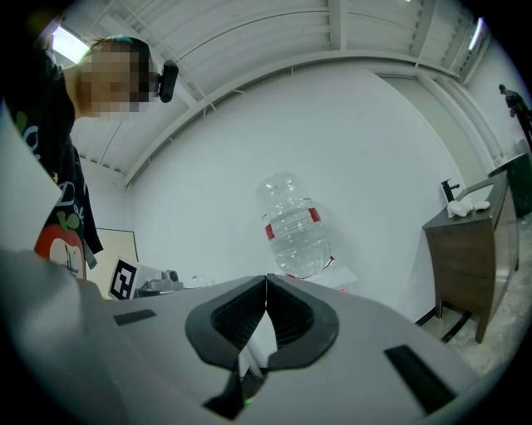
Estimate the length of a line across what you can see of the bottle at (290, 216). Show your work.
Physical size ≈ 43.4 cm
Edges: (276, 174), (310, 276)
Size in the image = sqrt((310 - 276)^2 + (276 - 174)^2) = 108 px
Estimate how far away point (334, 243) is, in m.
0.634
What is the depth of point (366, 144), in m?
0.670
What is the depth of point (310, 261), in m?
0.431
